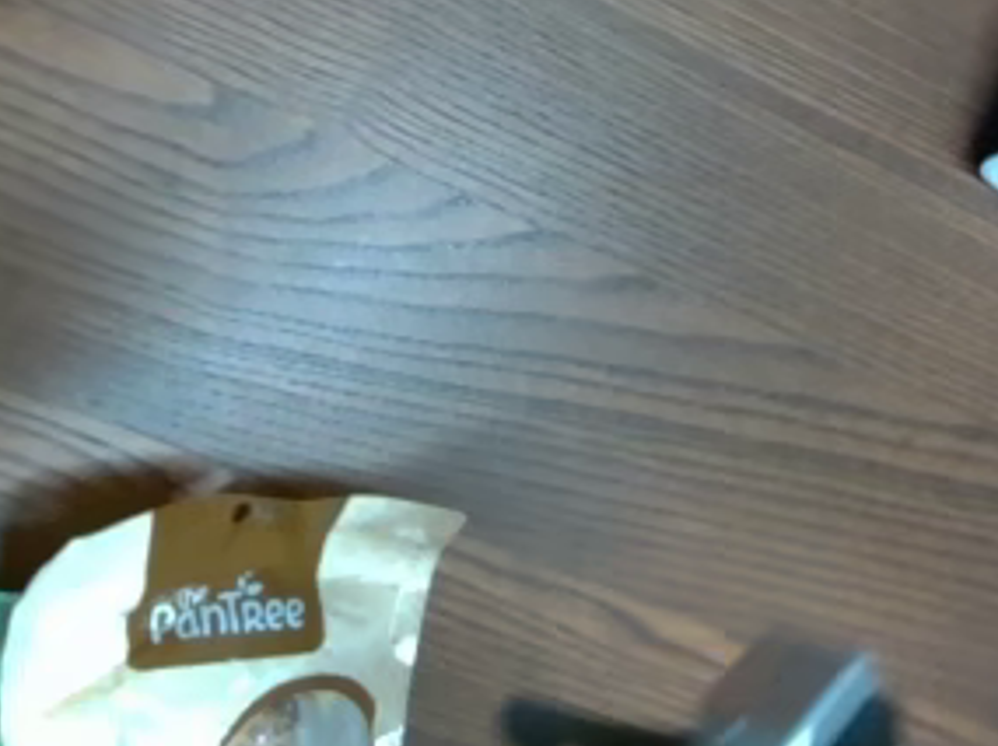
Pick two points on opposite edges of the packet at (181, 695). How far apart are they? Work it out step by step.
Actual size ≈ 14.0 cm
Opposite edges: (1, 695), (407, 695)
Apparent size = 407 - 1 = 406 px
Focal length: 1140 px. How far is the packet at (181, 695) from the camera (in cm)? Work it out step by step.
Distance = focal length * actual size / apparent size = 1140 * 14.0 / 406 = 39.3 cm
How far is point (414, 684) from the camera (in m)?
0.428
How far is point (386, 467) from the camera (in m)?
0.422
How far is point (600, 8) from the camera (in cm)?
44.0
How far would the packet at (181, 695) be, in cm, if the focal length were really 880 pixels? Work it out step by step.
Distance = focal length * actual size / apparent size = 880 * 14.0 / 406 = 30.3 cm
